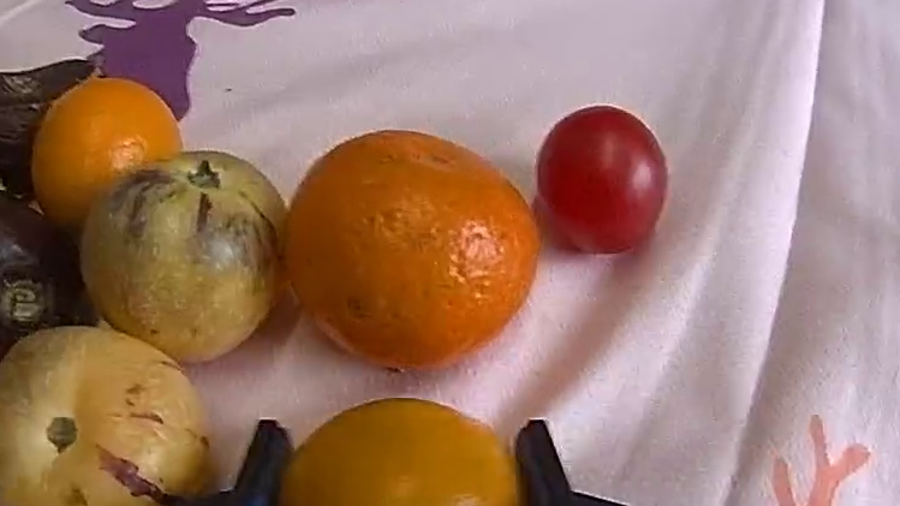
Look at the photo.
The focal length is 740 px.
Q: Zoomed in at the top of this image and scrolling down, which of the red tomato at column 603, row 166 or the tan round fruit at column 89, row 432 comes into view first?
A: The red tomato.
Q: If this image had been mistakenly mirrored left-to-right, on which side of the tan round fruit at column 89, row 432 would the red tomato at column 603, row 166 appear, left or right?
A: Left.
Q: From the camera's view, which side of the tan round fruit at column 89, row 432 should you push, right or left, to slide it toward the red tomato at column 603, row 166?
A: Left.
